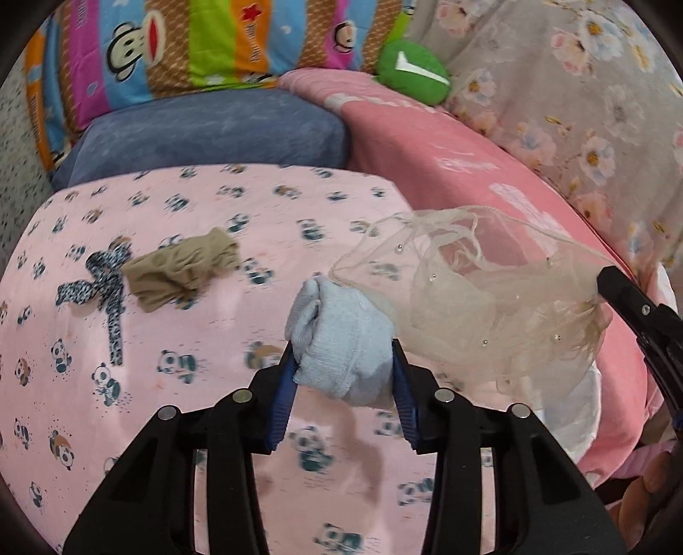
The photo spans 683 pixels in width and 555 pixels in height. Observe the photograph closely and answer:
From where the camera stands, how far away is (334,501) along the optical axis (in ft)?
0.453

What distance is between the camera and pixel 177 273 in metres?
0.176

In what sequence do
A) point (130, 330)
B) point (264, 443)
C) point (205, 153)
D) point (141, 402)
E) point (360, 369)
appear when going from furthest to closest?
point (205, 153) > point (130, 330) > point (141, 402) > point (360, 369) > point (264, 443)

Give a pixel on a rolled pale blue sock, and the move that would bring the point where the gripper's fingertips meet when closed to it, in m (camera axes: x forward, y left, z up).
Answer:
(342, 337), offset (-0.022, 0.000, 0.009)

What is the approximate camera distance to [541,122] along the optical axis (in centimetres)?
65.1

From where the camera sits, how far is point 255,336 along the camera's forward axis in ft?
0.678

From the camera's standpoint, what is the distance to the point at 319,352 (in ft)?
0.338

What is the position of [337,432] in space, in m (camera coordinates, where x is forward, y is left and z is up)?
(0.174, 0.003, -0.117)

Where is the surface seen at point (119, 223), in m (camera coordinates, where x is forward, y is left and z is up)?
(0.233, 0.276, 0.066)

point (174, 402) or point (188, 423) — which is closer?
point (188, 423)

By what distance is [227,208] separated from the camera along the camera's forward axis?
289 millimetres

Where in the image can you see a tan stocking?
[184, 269]

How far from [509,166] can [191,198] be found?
86.2cm

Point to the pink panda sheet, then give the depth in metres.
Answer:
(153,395), 0.148 metres

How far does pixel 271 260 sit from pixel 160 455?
0.225m

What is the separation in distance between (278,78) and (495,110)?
0.877 meters

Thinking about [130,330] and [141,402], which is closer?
[141,402]

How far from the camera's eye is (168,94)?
1.736 feet

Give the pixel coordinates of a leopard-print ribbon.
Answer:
(103, 290)

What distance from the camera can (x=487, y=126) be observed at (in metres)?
0.874

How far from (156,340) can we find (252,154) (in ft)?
1.574
